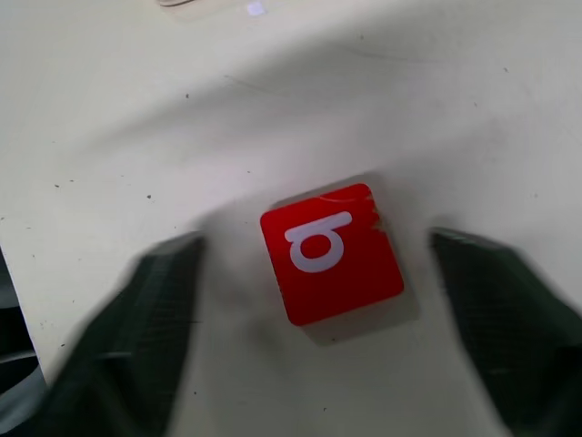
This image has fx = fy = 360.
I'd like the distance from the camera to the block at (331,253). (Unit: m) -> 0.099m
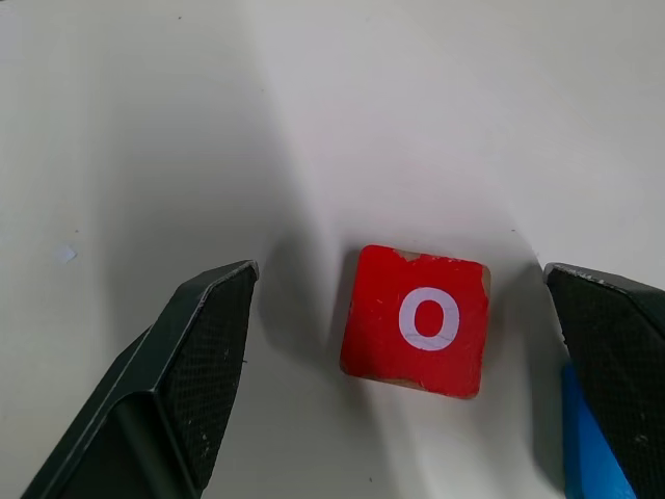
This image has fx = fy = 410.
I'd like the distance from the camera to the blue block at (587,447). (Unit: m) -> 0.088m
